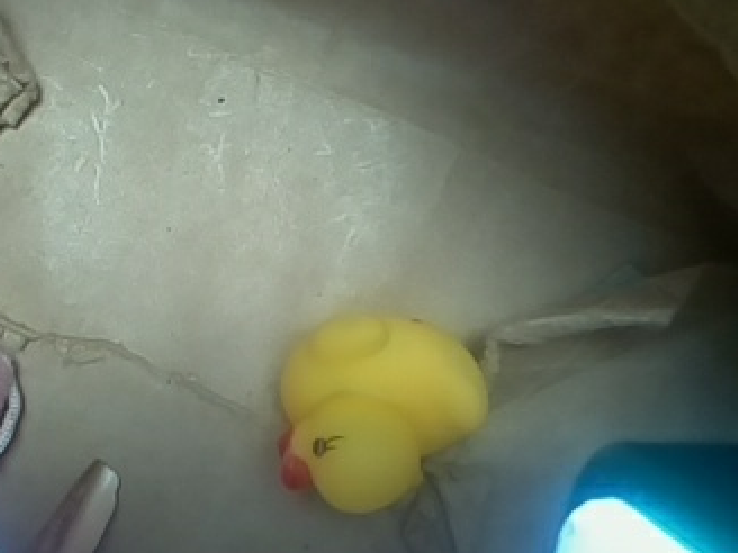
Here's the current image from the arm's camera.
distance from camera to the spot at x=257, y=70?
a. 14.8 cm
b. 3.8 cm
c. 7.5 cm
a.
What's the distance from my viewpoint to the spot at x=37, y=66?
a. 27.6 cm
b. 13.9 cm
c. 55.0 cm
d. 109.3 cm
b.
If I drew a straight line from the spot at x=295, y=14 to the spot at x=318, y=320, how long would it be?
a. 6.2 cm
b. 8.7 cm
a.
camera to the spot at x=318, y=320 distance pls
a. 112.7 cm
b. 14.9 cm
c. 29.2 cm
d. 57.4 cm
b.
